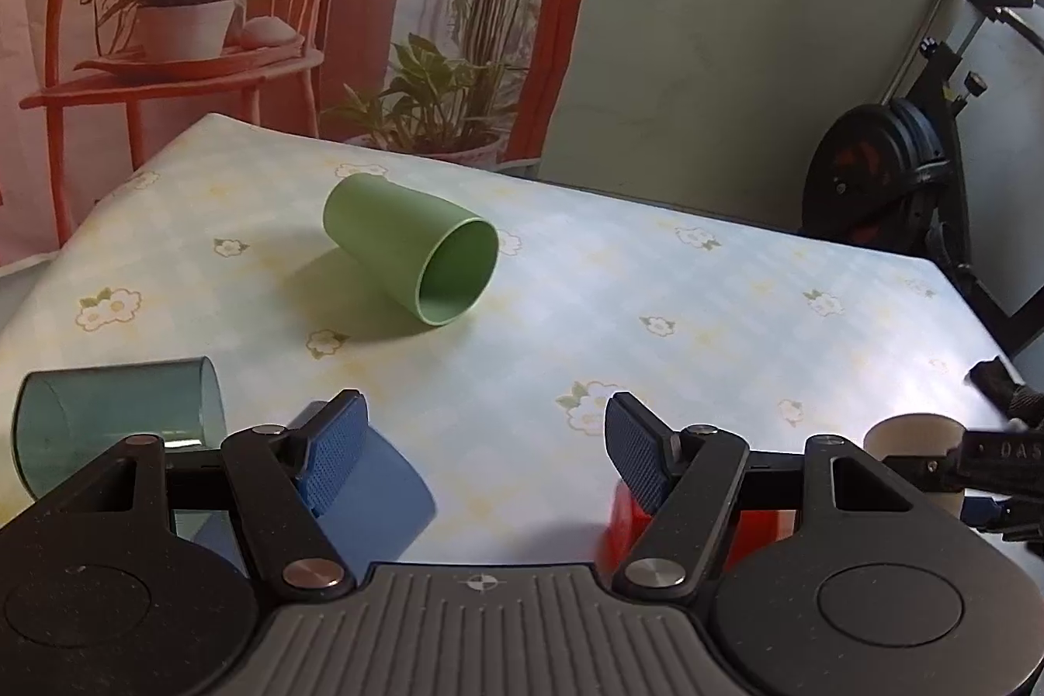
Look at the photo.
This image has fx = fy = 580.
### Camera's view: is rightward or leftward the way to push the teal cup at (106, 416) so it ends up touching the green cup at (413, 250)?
Rightward.

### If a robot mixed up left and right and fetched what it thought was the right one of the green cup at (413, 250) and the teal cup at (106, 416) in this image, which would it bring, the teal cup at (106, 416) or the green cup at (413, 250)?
The teal cup.

